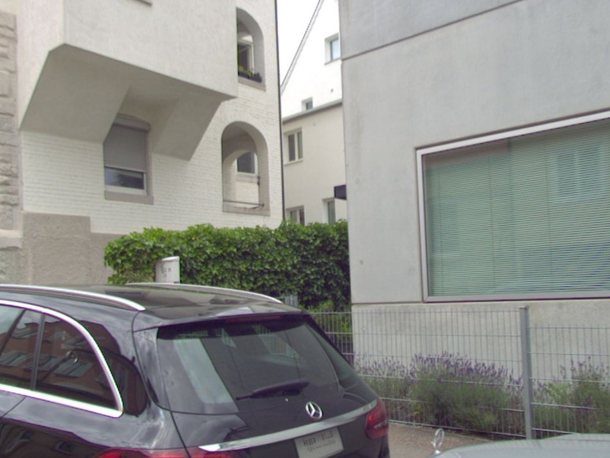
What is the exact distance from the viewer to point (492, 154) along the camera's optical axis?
6658 millimetres

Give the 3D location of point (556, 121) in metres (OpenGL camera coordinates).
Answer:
(2.39, 0.99, -6.27)

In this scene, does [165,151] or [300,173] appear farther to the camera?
[300,173]

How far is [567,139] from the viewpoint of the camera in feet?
20.5

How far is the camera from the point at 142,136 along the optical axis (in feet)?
44.5

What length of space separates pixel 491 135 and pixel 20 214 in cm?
826

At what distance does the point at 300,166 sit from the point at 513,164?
9.07 metres

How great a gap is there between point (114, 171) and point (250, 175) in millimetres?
7937

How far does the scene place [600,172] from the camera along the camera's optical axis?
18122 mm

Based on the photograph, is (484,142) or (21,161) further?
(21,161)

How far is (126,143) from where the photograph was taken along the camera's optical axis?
13.2 metres

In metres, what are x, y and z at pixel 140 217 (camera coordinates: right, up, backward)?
(-3.46, 0.24, -13.16)

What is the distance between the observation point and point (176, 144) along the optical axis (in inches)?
544

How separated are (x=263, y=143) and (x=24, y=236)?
720 centimetres

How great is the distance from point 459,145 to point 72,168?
26.2 ft

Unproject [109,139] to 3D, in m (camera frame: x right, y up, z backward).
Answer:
(-4.01, 1.78, -12.90)

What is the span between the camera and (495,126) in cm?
664

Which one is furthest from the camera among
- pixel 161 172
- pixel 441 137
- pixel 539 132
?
pixel 161 172

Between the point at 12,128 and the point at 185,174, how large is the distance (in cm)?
406

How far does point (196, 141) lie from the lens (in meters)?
14.1

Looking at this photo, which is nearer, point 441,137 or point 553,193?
point 441,137

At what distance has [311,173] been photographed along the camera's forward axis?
25395mm

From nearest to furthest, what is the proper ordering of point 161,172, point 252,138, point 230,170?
point 161,172 < point 252,138 < point 230,170
